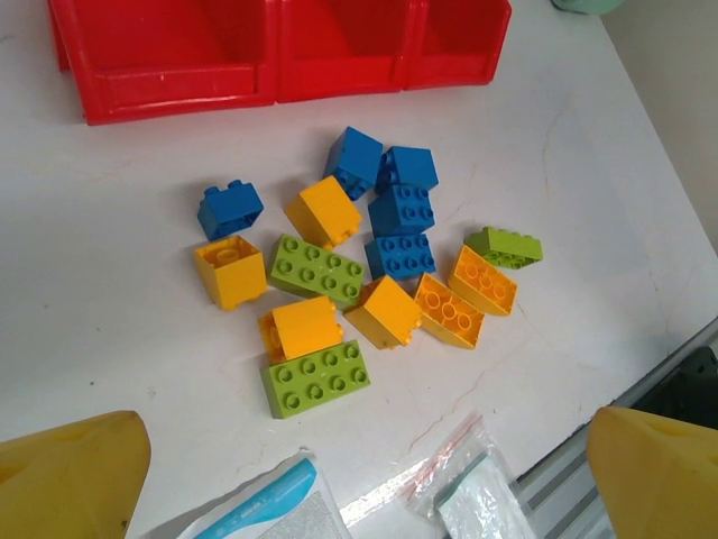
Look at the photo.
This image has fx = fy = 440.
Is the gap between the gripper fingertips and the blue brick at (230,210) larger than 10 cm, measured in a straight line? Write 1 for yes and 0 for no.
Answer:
1
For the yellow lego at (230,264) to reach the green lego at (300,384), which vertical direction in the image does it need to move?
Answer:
down
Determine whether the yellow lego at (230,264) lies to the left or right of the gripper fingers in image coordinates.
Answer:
left
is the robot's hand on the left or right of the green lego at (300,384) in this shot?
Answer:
right
